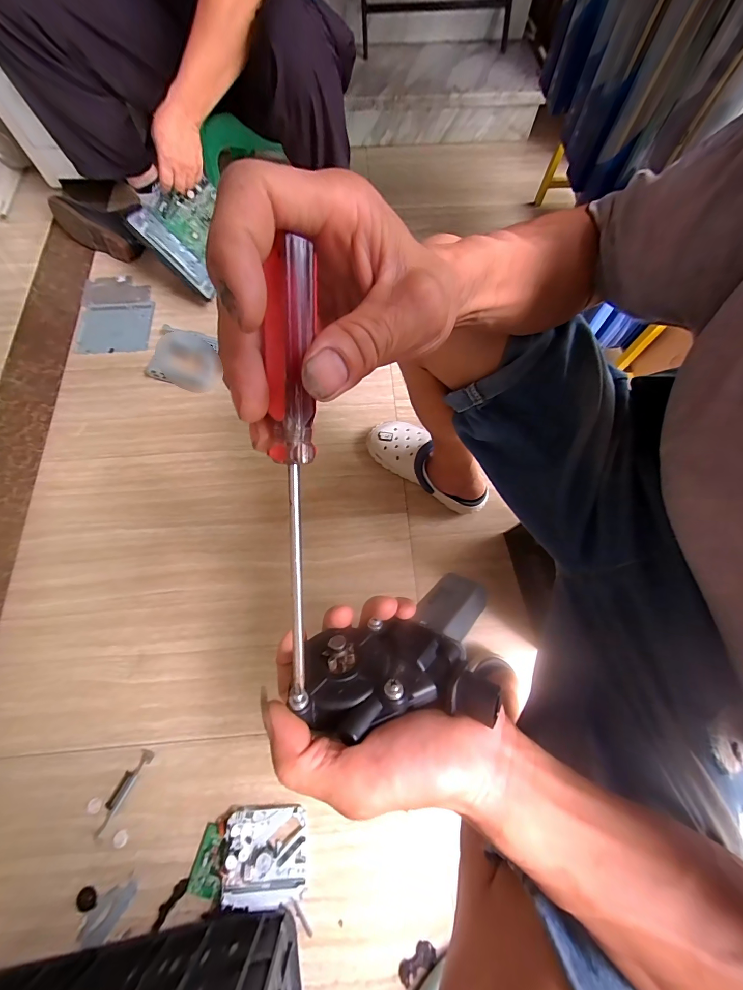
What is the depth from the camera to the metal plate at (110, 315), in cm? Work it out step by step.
Edges: (79, 315), (153, 315)
True size parallel to the image plane ≈ 18.4 cm
Size in pixels = 153 − 79 = 74 px
Focal length ≈ 350 px
Distance = focal length × true size ÷ size in pixels = 350 × 18.4 ÷ 74 = 87.0 cm
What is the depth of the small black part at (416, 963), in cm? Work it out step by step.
Edges: (434, 946), (404, 989)
True size parallel to the image plane ≈ 7.5 cm
Size in pixels = √((434 − 404)² + (989 − 946)²) = 52 px
Distance = focal length × true size ÷ size in pixels = 350 × 7.5 ÷ 52 = 50.5 cm
